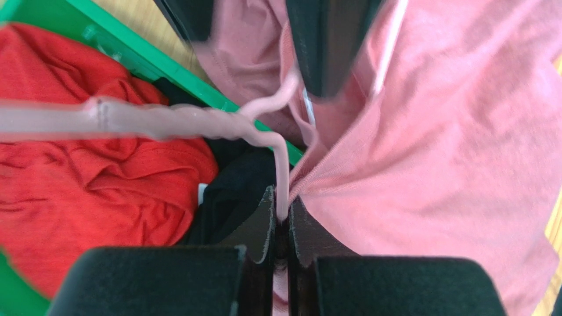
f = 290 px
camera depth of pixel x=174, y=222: 8.8 inches
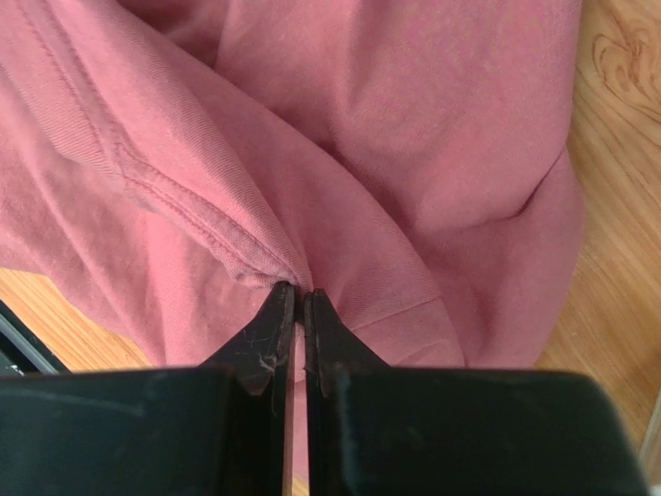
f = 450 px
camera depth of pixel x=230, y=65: 7.2 inches
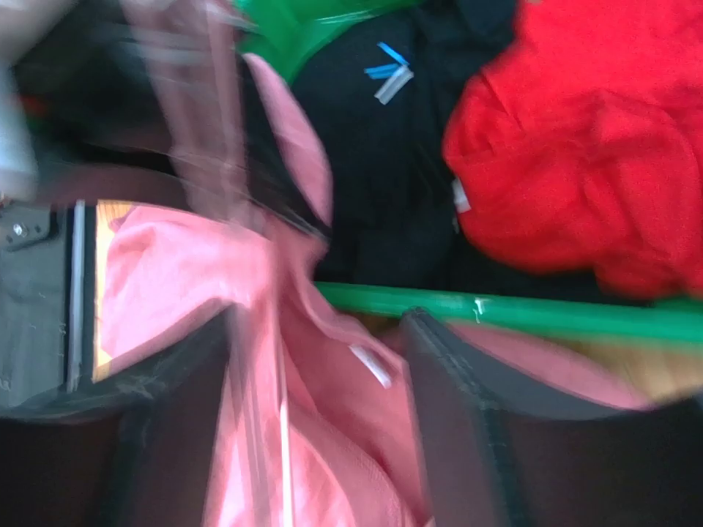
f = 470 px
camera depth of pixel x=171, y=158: 5.4 inches
